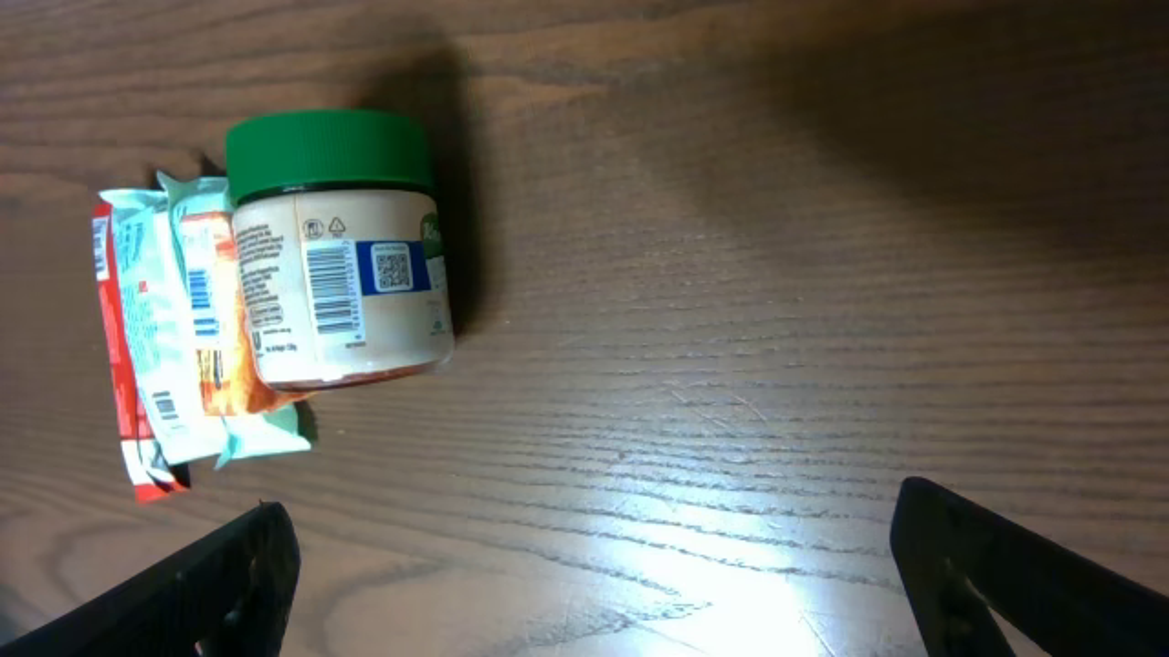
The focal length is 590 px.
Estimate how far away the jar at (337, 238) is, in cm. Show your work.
True size ≈ 8.4 cm
Edge pixels: (318, 111), (359, 382)
Size in the image = sqrt((359 - 318)^2 + (382 - 111)^2) = 274 px
Depth = focal length * true size / size in the image = 590 * 8.4 / 274 = 18.1 cm
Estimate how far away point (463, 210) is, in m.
0.228
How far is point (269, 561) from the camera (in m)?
0.088
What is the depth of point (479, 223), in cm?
22.6
